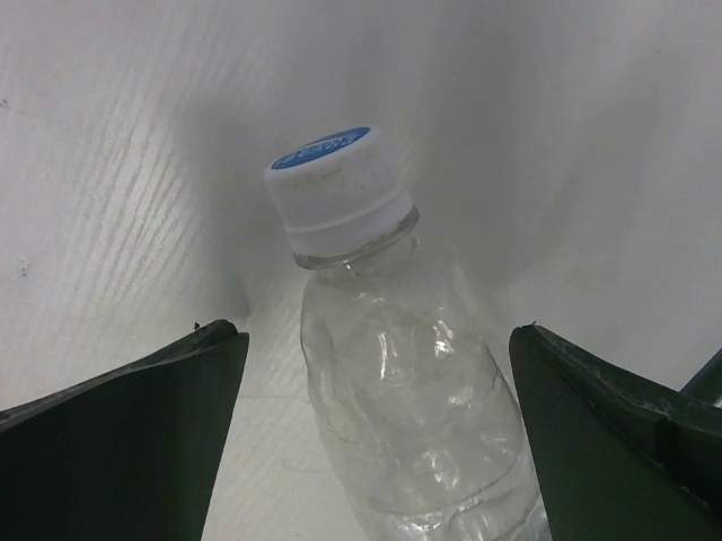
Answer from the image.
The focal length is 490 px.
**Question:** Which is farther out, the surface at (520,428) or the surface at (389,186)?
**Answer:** The surface at (520,428)

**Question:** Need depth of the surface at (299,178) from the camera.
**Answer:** 12.5 centimeters

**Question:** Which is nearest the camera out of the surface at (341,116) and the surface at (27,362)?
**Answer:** The surface at (341,116)

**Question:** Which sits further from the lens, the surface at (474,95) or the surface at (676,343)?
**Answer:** The surface at (676,343)

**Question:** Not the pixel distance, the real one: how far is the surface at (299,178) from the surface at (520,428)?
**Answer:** 10.3 centimeters

